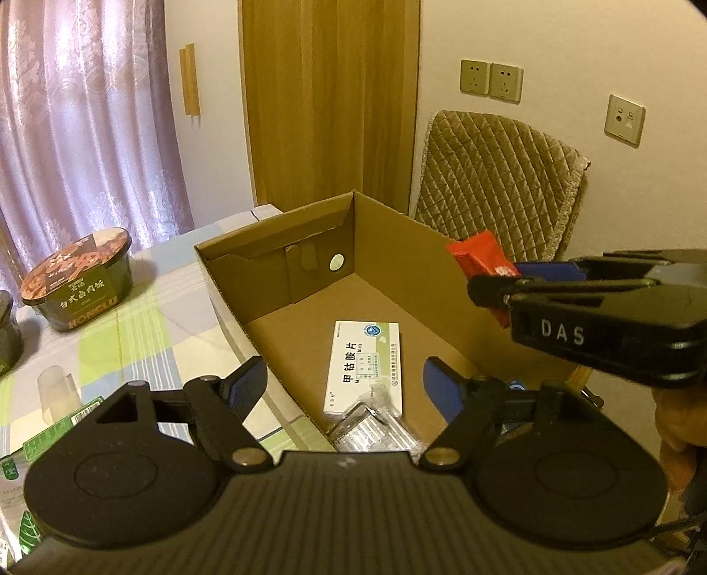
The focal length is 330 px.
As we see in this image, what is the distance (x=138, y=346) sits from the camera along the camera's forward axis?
1.198 ft

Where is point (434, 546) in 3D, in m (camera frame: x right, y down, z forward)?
(0.014, 0.041, 0.037)

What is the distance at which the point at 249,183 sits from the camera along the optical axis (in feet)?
2.191

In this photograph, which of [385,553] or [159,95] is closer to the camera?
[385,553]

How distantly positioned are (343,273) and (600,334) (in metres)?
0.398

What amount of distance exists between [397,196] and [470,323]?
702mm

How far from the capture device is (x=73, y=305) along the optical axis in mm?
355

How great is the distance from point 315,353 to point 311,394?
0.056 meters

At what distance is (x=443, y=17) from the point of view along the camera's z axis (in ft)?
2.022

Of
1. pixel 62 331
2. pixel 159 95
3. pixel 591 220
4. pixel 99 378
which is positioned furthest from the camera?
pixel 159 95

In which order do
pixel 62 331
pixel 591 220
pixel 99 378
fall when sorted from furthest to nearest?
pixel 591 220 > pixel 62 331 > pixel 99 378

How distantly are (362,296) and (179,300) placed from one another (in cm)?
26.3

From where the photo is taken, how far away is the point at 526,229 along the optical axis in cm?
64.4

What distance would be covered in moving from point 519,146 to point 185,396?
74.5 centimetres

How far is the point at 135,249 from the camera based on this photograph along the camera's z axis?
1.285 m

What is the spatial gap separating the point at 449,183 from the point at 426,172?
0.075m

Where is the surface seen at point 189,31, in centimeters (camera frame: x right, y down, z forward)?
(-44.0, -71.1, 65.5)

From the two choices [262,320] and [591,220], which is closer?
[262,320]

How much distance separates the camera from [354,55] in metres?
0.624

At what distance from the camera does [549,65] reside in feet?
1.602

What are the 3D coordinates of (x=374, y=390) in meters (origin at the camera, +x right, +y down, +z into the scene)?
(0.028, 0.101, 0.296)

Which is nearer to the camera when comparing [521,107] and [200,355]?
[200,355]

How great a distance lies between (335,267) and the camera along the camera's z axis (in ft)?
1.488
